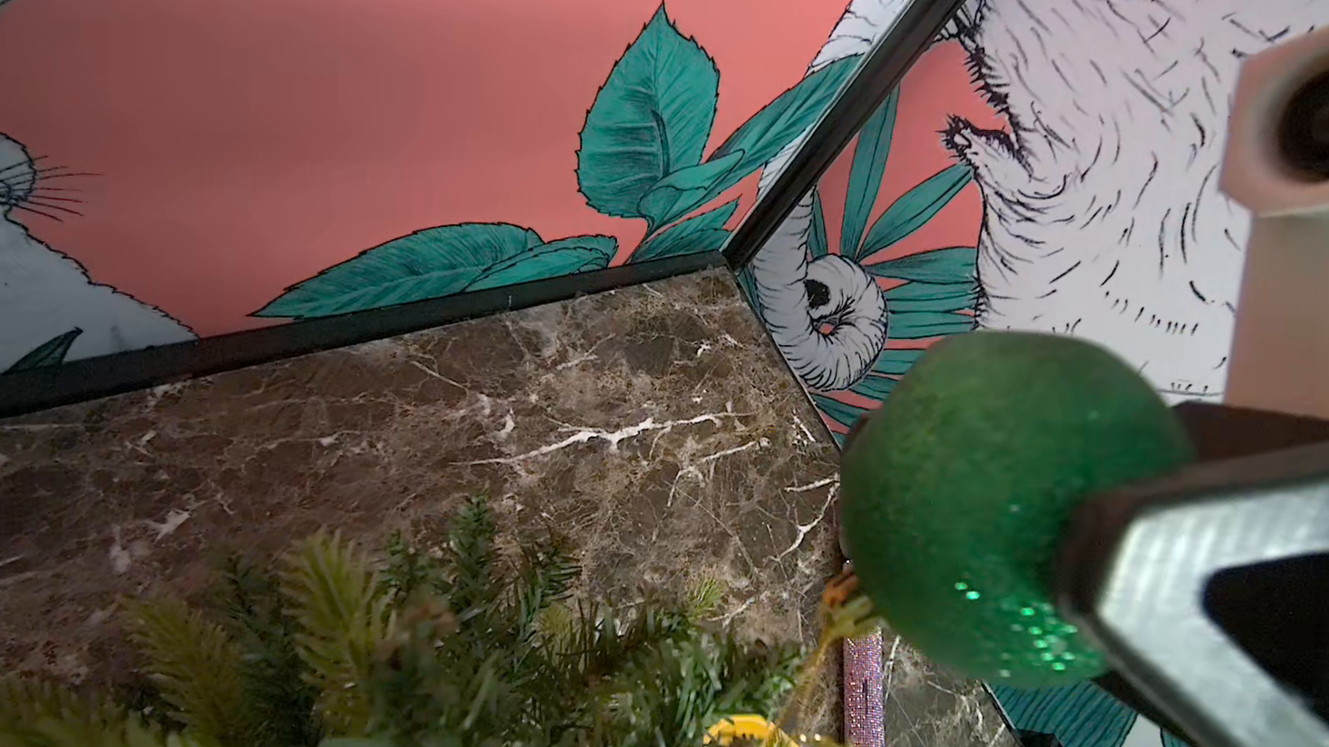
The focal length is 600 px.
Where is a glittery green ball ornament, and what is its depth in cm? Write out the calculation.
Location: (980, 508)
Endpoints: (934, 660), (1067, 337)
Apparent span = sqrt((1067 - 934)^2 + (660 - 337)^2) = 349 px
Physical span ≈ 4.9 cm
Distance = focal length * physical span / apparent span = 600 * 4.9 / 349 = 8.4 cm
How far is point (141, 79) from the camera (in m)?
0.30
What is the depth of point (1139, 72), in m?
0.52
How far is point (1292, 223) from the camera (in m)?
0.12
